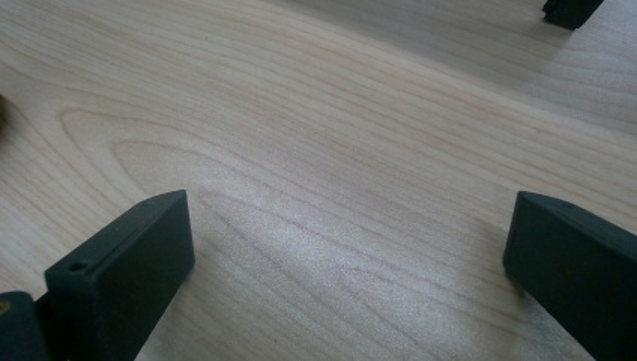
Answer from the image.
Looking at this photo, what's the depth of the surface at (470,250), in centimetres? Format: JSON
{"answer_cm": 7.6}

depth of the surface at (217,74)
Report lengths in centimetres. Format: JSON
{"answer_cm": 10.2}

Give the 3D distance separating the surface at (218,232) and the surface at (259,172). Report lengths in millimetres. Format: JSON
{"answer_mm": 18}

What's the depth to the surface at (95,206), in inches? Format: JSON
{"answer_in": 3.2}

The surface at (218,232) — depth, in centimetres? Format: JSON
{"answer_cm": 7.9}

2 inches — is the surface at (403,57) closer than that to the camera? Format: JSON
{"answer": false}

